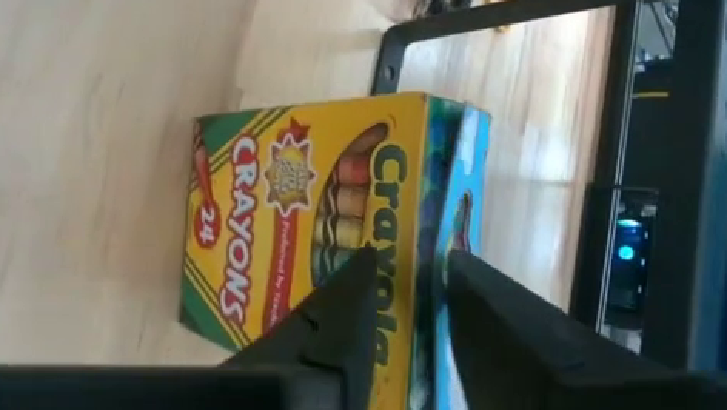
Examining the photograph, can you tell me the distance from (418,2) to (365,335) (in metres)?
0.214

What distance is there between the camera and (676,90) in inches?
5.54

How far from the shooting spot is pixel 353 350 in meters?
0.069

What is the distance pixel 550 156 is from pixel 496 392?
346 millimetres

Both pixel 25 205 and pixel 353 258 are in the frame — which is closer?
pixel 353 258

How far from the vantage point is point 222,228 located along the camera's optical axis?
151 millimetres

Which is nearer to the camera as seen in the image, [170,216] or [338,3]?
[170,216]

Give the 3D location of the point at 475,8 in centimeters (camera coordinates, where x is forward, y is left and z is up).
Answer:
(20.4, -4.7, 8.2)

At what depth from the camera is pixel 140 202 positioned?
0.157m

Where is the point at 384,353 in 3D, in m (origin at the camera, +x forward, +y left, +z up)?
(0.103, -0.004, -0.030)

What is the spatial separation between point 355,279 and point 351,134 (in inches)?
1.54

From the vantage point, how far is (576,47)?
0.421 metres

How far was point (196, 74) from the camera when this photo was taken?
16.7 cm

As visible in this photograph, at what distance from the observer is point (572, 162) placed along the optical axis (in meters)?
0.426

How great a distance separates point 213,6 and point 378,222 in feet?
0.361

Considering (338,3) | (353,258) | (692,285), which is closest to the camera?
(353,258)

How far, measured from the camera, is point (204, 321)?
157 millimetres

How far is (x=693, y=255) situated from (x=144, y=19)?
0.566ft

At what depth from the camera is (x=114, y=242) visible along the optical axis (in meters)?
0.152

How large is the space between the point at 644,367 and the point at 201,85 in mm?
152

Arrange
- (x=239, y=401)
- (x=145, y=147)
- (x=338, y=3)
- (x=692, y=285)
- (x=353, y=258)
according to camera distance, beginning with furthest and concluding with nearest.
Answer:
1. (x=338, y=3)
2. (x=145, y=147)
3. (x=692, y=285)
4. (x=353, y=258)
5. (x=239, y=401)

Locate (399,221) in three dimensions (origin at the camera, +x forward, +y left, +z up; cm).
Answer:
(10.3, -0.8, -0.3)
